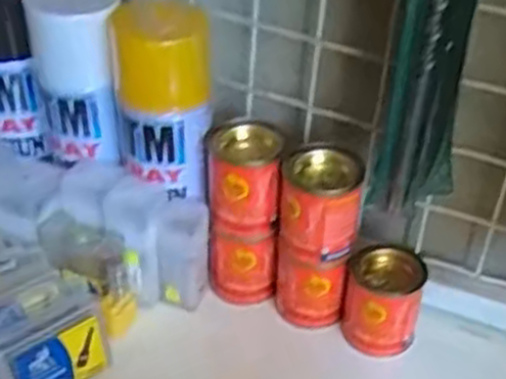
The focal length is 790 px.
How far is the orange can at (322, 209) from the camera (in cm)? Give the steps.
Edges: (322, 143), (322, 260)
Real size ≈ 8.2 cm
Size in the image = 260 - 143 = 117 px
Depth = focal length * real size / size in the image = 790 * 8.2 / 117 = 55.4 cm
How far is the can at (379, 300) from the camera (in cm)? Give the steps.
Edges: (384, 244), (384, 357)
Real size ≈ 8.3 cm
Size in the image = 357 - 244 = 113 px
Depth = focal length * real size / size in the image = 790 * 8.3 / 113 = 58.0 cm
